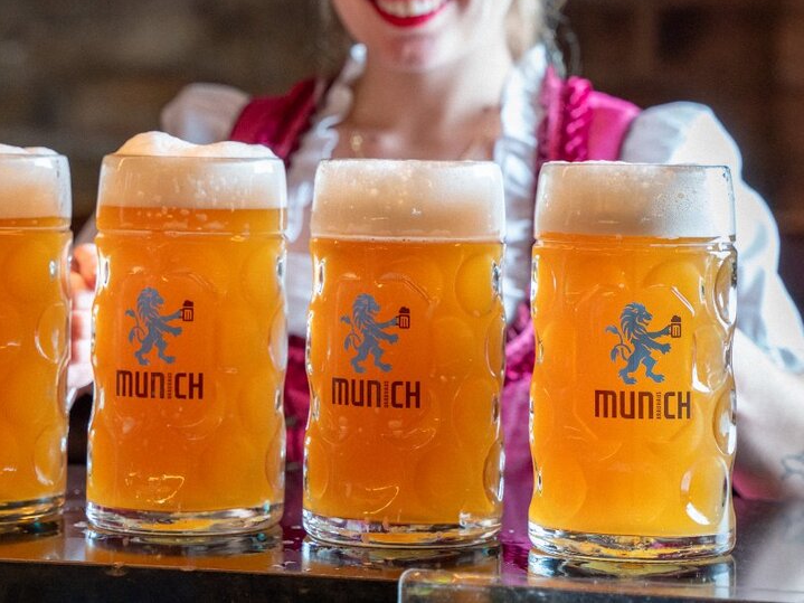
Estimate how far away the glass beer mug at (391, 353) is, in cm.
140.7
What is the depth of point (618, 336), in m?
1.39
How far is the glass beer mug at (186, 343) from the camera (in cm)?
143.3
